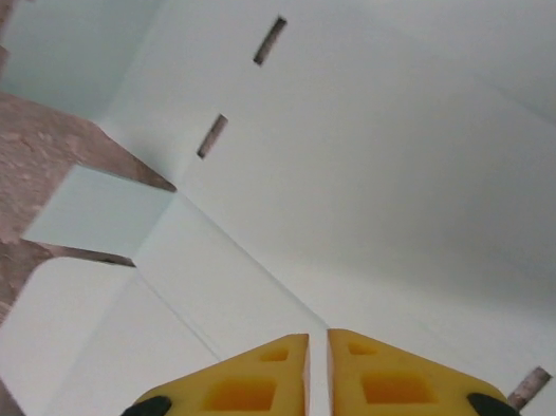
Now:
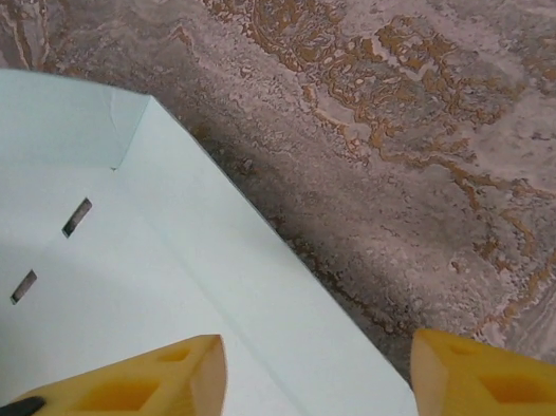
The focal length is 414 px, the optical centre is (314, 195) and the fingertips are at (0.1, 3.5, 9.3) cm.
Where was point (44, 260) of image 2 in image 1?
[234, 98]
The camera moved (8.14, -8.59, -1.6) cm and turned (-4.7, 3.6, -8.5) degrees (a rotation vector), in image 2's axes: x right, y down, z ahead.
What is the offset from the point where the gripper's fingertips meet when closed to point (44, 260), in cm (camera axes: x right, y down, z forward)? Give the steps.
Same point in image 1: (234, 98)
Lens distortion: small
Corrected for the turn = (234, 98) rotated by (4.7, -3.6, 8.5) degrees = (223, 47)
Parallax in y = 47 - 260 = -213 px
Pixels from centre = 47 - 195 = -148 px
Depth = (focal length * move down - pixels from centre * move ahead) / parallax = (414 * (-8.59) - (-148) * (-1.6)) / (-213) = (-3556.26 - 236.8) / (-213) = -3793.06 / (-213) = 17.8 cm
Right of the camera = (x - centre x) * depth / focal length = (44 - 314) * 17.8 / 414 = -11.6 cm
Down from the camera = (y - centre y) * depth / focal length = (260 - 195) * 17.8 / 414 = 2.8 cm
Offset = (right, down, depth) - fingertips = (-11.6, 2.8, 17.8) - (0.1, 3.5, 9.3) = (-11.7, -0.7, 8.5) cm
Between the fingers? no
